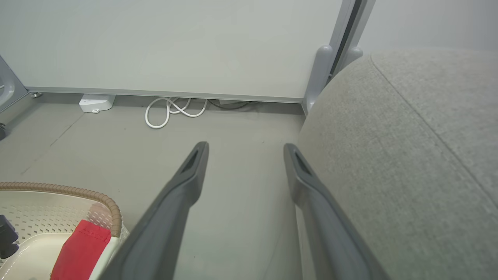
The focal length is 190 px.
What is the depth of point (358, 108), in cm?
18.1
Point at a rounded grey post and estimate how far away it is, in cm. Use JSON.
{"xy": [318, 73], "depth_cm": 52.6}
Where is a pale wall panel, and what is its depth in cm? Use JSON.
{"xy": [175, 42], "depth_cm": 48.6}
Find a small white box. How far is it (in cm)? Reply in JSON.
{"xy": [96, 103], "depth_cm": 62.2}
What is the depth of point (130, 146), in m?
0.537
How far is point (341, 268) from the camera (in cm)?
5.1
